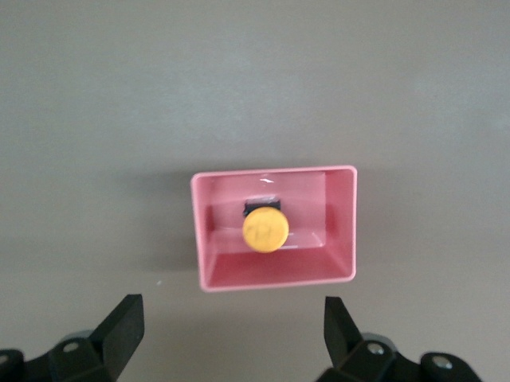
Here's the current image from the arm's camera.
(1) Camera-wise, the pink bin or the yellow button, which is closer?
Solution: the yellow button
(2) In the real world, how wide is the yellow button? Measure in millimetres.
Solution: 39 mm
